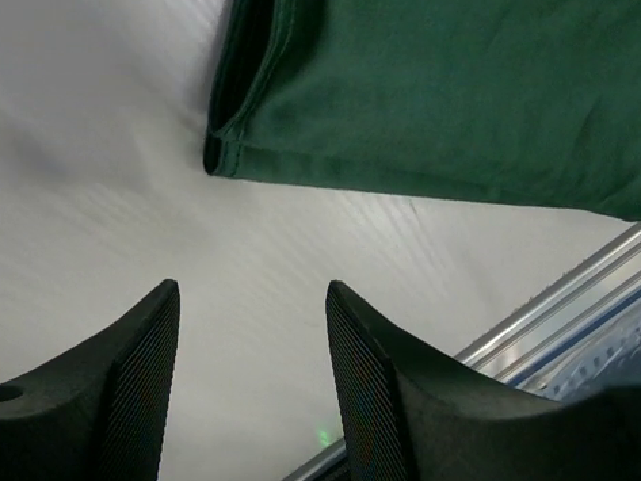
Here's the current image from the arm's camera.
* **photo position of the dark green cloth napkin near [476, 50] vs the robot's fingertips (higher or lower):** higher
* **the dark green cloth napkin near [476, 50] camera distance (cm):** 17
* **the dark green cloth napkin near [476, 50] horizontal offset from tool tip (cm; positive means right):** +7
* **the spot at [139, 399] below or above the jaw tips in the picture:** below
